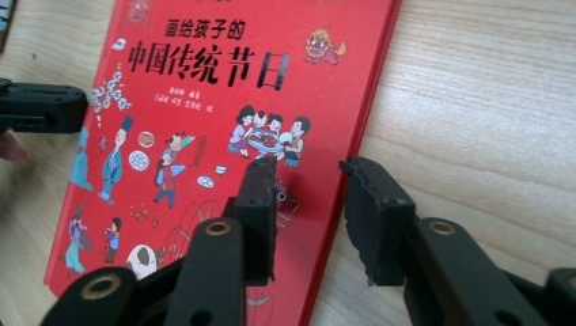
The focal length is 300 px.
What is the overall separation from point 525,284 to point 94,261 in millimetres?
198

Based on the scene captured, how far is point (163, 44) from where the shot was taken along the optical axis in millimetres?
161

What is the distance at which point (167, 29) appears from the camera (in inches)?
6.34

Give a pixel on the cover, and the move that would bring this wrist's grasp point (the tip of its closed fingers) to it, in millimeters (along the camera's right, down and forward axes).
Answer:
(189, 87), offset (-58, -44, 34)

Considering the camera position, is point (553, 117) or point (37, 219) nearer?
point (553, 117)

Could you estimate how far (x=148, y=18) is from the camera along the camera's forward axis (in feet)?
0.559

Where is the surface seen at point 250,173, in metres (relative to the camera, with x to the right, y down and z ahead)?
(-0.010, 0.003, 0.083)

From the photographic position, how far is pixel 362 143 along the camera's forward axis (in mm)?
111

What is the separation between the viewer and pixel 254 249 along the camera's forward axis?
7.0 centimetres

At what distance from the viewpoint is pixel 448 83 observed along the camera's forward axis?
0.099 meters

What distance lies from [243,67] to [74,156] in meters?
0.172

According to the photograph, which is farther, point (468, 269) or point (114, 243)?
point (114, 243)

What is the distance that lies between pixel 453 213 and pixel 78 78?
0.853 ft

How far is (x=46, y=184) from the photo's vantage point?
0.229 m

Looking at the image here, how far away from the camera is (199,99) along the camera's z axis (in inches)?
5.60

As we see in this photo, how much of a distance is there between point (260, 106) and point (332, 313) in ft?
0.267

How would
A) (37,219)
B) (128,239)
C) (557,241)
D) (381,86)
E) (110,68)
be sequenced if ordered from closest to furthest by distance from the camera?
(557,241), (381,86), (128,239), (110,68), (37,219)

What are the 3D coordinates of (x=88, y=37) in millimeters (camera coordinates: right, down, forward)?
(-149, -94, 220)
